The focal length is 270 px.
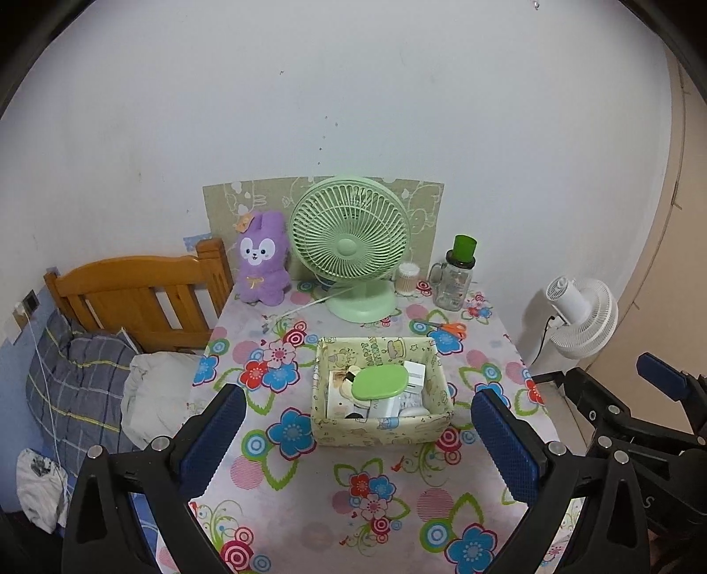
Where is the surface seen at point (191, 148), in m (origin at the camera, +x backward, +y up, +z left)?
(-0.474, 0.384, 0.394)

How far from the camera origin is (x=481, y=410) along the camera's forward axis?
96 millimetres

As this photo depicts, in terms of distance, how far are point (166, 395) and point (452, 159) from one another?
86.9cm

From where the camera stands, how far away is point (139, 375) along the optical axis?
0.562 m

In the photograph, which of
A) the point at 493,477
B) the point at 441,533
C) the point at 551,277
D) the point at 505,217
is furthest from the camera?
the point at 551,277

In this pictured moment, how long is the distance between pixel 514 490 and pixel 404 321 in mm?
568

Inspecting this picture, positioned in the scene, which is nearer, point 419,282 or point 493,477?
point 493,477

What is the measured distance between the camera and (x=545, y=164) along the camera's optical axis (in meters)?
0.545

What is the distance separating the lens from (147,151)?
44.5 centimetres

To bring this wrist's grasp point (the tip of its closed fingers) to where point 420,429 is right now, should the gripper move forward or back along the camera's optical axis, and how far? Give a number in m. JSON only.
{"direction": "forward", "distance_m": 0.223}

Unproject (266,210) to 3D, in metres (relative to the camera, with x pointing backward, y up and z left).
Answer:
(-0.611, 0.242, 0.223)

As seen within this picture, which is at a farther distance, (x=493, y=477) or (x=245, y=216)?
(x=245, y=216)

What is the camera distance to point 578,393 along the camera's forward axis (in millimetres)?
108

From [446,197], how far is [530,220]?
0.297 m

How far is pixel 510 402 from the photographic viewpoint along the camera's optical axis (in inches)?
17.86

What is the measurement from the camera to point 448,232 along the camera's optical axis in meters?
0.687

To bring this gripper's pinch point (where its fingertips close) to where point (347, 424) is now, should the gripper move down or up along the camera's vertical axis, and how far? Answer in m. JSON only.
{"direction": "down", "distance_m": 0.114}

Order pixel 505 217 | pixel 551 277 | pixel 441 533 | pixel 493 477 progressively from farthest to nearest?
pixel 551 277, pixel 505 217, pixel 493 477, pixel 441 533

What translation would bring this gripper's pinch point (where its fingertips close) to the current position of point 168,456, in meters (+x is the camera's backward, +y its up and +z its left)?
(0.072, -0.010, 0.057)

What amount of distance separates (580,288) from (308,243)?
87.5 cm

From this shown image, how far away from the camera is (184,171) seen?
0.509 metres

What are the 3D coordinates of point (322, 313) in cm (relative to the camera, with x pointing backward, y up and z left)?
(-64.0, -1.1, 8.0)

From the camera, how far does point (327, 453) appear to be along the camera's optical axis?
0.385 metres

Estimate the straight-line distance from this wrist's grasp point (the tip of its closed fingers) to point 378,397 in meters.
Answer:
0.289

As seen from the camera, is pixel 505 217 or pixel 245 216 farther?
pixel 505 217

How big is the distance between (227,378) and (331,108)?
604mm

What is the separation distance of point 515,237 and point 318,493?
81.2 cm
